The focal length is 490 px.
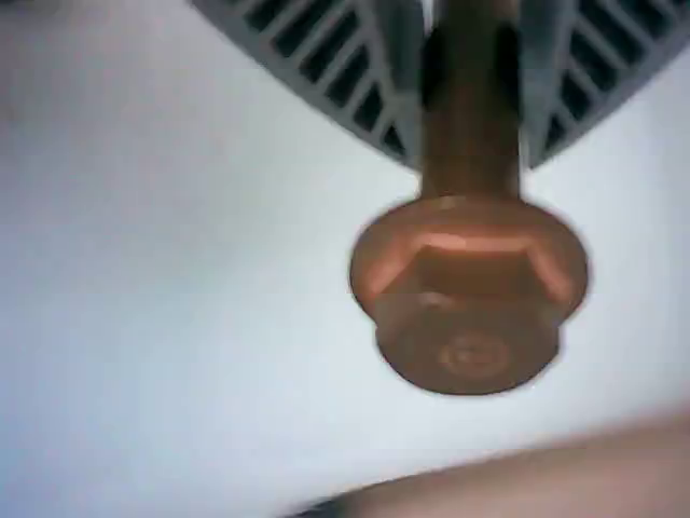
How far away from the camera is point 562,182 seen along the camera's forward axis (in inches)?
10.05

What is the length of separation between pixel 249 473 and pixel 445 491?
4.35 inches

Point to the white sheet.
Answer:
[162, 324]

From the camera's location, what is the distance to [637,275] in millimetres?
256

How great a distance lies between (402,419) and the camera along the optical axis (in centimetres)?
27.2

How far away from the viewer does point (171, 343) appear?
27.8 cm

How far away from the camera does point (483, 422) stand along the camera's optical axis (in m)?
0.27

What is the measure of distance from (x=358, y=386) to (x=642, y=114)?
0.667 ft

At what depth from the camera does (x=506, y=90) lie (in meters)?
0.08

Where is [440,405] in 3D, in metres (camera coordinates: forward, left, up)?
(0.270, -0.059, -0.084)

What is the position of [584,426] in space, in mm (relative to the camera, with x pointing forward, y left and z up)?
(265, -135, -93)

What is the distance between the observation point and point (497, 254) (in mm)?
65

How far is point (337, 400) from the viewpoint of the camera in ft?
0.90

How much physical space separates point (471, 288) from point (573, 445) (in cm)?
25.3

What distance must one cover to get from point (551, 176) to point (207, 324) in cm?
20.1
